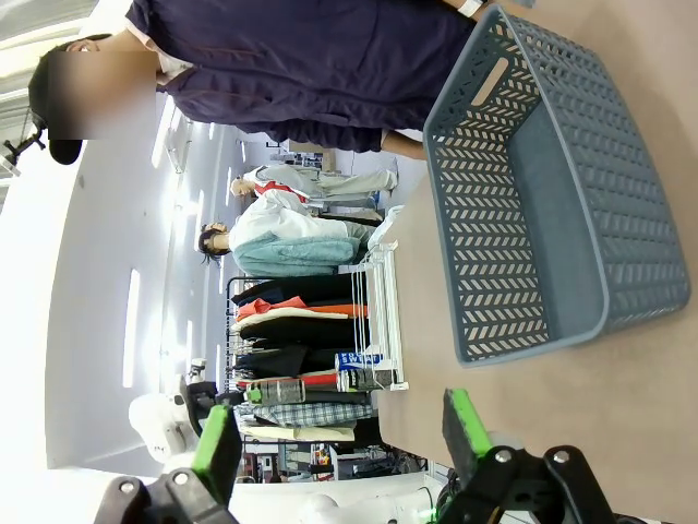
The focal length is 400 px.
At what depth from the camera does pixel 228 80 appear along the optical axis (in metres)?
0.656

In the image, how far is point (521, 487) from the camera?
87 millimetres
